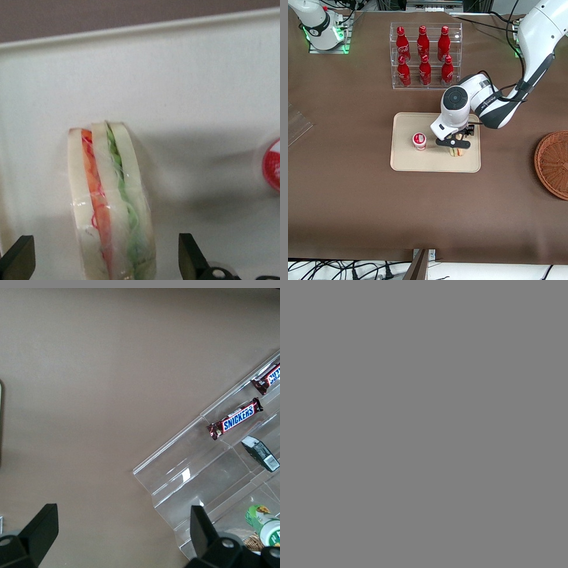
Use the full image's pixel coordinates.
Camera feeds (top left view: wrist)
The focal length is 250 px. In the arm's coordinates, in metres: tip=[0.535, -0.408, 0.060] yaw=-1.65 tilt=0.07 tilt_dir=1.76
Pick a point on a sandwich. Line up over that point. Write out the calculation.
Sandwich: pixel (112, 208)
Going straight down, the gripper lands at: (105, 226)
Gap right in the image ≈ 0.007 m
Gap up in the image ≈ 0.022 m
Image right, in the arm's axes = (cos(yaw), sin(yaw)) = (cos(-1.65), sin(-1.65)) = (-0.079, -0.997)
Image up, in the arm's axes = (-sin(yaw), cos(yaw)) = (0.997, -0.079)
Move = gap right × image right + gap up × image up = 0.007 × (-0.079, -0.997) + 0.022 × (0.997, -0.079) = (0.021, -0.009) m
New position = tip + move = (0.535, -0.408) + (0.021, -0.009) = (0.556, -0.417) m
Length of the move = √(0.021² + (-0.009)²) = 0.023 m
Lined up to begin with (within 0.02 m)? 0.023 ≥ 0.02, so no
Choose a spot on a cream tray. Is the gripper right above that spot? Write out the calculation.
Cream tray: pixel (204, 86)
Going straight down, the gripper lands at: (105, 226)
Gap right in the image ≈ 0.075 m
Gap up in the image ≈ 0.092 m
Image right, in the arm's axes = (cos(yaw), sin(yaw)) = (cos(-1.65), sin(-1.65)) = (-0.079, -0.997)
Image up, in the arm's axes = (-sin(yaw), cos(yaw)) = (0.997, -0.079)
Move = gap right × image right + gap up × image up = 0.075 × (-0.079, -0.997) + 0.092 × (0.997, -0.079) = (0.086, -0.082) m
New position = tip + move = (0.535, -0.408) + (0.086, -0.082) = (0.621, -0.490) m
Length of the move = √(0.086² + (-0.082)²) = 0.119 m
Lined up (within 0.02 m)? 0.119 ≥ 0.02, so no
